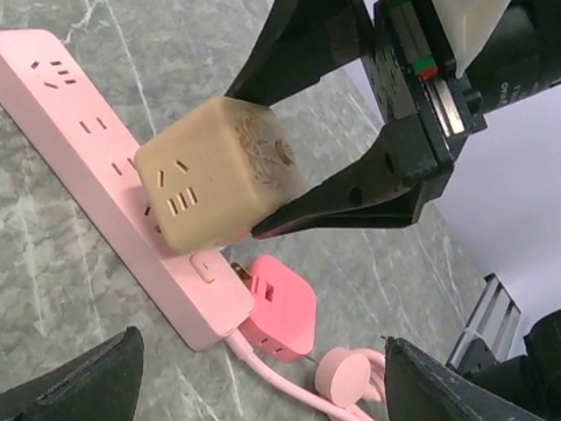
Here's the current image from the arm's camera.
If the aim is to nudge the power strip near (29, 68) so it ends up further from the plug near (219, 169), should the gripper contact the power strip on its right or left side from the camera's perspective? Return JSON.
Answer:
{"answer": "right"}
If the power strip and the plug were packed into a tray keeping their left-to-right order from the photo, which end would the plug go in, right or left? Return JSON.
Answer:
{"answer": "right"}
